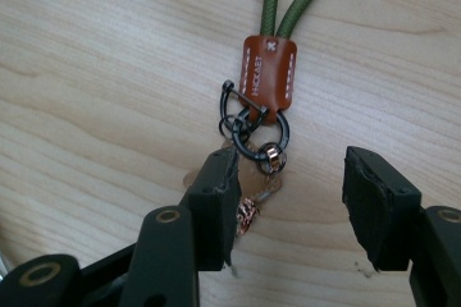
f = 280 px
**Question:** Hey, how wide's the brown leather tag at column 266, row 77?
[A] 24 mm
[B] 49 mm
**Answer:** A

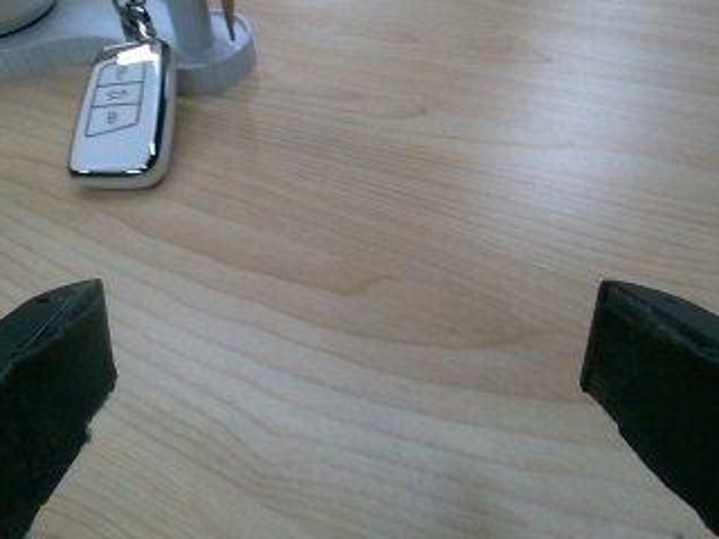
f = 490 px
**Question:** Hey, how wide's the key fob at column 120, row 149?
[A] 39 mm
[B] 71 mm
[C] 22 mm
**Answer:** A

